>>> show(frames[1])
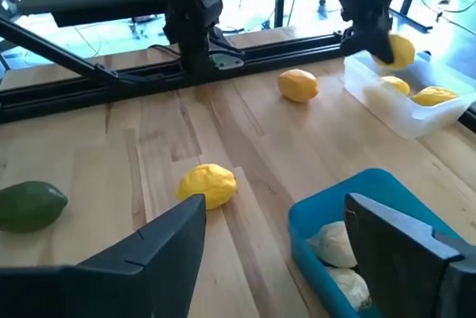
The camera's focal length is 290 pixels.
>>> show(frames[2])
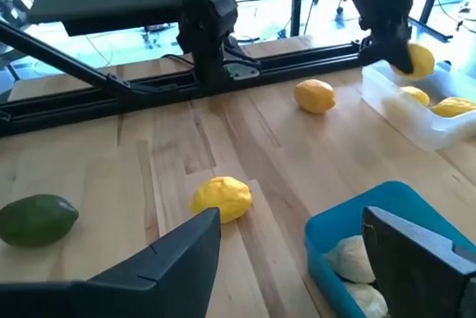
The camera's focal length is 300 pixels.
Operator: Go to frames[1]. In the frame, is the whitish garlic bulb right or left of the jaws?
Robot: Right.
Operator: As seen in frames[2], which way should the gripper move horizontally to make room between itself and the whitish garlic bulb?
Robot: Left.
